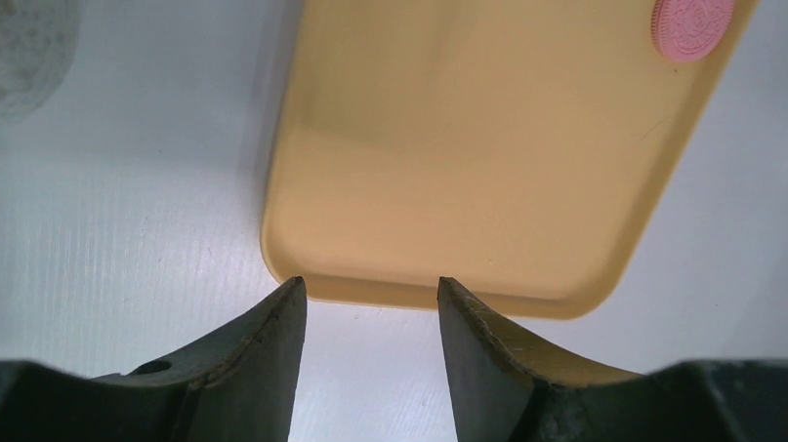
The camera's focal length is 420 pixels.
> To make the pink round seen at [691, 21] bump the white speckled mug seen at [19, 33] by a sideways shove, should the shove go leftward or rightward, as the camera sees it?
leftward
> If the arm jogs its gripper a bit to the left in the camera image, does that move it away from or toward the white speckled mug seen at [19, 33]?
toward
> Pulling the pink round seen at [691, 21] toward the side edge of the photo it's closest to: left or right?
right
